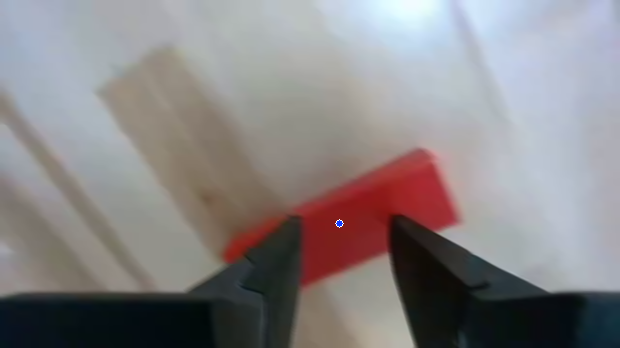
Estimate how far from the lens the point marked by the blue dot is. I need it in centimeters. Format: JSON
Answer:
{"value_cm": 11.6}
